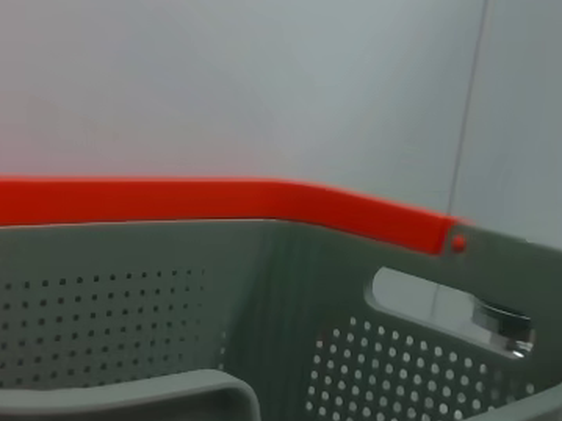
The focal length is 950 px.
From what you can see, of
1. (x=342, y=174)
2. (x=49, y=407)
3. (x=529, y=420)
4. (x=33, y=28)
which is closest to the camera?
(x=49, y=407)

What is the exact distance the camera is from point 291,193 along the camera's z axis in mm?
587

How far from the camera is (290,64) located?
1.982 feet

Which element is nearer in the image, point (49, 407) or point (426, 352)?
point (49, 407)

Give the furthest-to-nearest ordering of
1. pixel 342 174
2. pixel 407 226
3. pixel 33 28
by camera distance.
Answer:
pixel 342 174 > pixel 407 226 > pixel 33 28

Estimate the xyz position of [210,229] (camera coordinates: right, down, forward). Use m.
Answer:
(-0.041, 0.011, 0.559)

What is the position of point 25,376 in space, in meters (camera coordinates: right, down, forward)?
(-0.131, 0.086, 0.497)

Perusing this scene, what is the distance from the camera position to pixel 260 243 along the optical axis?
0.584 meters

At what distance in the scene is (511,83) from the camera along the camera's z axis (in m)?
0.773

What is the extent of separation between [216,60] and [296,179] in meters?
0.105

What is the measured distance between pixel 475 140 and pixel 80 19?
1.206 feet

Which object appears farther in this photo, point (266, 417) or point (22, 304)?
point (266, 417)

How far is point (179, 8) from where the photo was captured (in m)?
0.538

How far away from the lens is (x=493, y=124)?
77.0 cm

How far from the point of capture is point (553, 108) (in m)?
0.831

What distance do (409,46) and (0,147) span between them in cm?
31.2

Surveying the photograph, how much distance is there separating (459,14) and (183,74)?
0.255 m

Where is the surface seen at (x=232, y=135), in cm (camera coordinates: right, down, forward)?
(-3.0, -4.6, 58.5)

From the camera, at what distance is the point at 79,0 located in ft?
1.627

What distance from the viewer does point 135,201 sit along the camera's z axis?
20.51 inches

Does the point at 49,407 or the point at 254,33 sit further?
the point at 254,33

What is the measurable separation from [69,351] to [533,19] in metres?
0.471

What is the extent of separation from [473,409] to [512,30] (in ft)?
1.167
